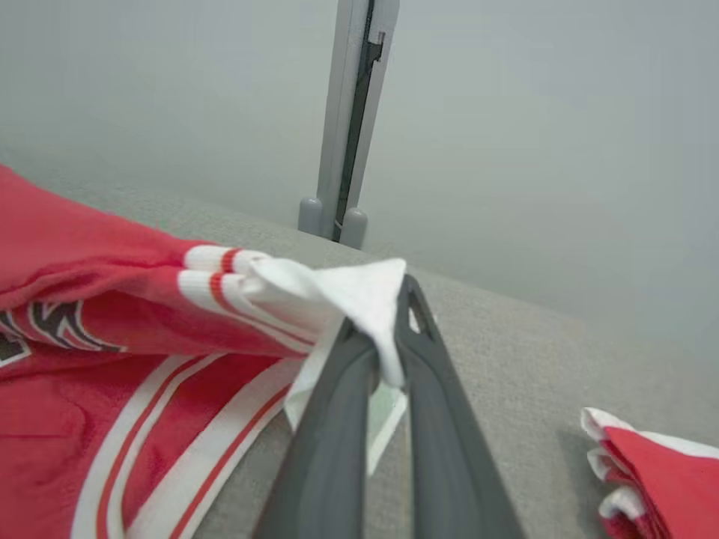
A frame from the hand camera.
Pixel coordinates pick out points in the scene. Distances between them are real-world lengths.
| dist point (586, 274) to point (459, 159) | 0.288 m |
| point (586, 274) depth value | 0.571 m |
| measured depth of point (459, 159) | 0.531 m |
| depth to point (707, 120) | 0.411 m |
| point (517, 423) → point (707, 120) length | 0.489 m |
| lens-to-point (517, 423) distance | 0.213 m |
